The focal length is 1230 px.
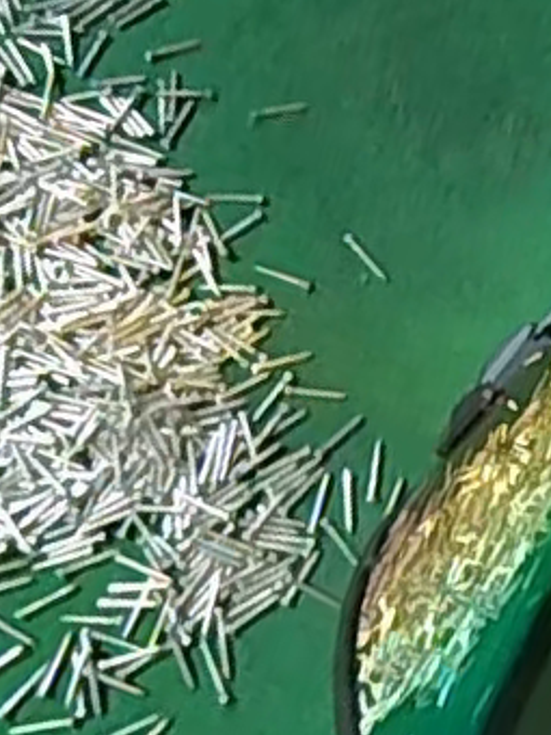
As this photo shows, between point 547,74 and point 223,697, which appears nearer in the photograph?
point 223,697

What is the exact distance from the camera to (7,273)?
255mm

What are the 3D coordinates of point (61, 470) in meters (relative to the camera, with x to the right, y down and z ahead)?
(-0.041, 0.019, 0.245)

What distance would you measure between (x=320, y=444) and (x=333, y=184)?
55 millimetres

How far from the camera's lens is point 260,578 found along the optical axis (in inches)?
9.49

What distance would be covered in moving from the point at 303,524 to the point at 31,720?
6.0 cm

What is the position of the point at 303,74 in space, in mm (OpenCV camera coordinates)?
(6, -64, 265)

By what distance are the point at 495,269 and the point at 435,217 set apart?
1.7cm

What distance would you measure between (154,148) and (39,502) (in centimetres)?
7.6

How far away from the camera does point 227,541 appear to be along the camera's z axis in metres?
0.242

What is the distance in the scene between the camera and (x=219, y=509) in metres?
0.243

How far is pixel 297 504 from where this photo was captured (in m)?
0.244

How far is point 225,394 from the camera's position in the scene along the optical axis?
0.249 metres

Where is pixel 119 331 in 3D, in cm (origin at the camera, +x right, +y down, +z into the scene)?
(-3.1, -0.7, 25.0)

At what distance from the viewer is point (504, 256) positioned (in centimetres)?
25.3

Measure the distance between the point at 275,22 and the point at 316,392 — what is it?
0.084m

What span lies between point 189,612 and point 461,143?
0.111m

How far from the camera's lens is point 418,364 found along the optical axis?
0.815ft

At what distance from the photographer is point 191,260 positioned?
0.255 m
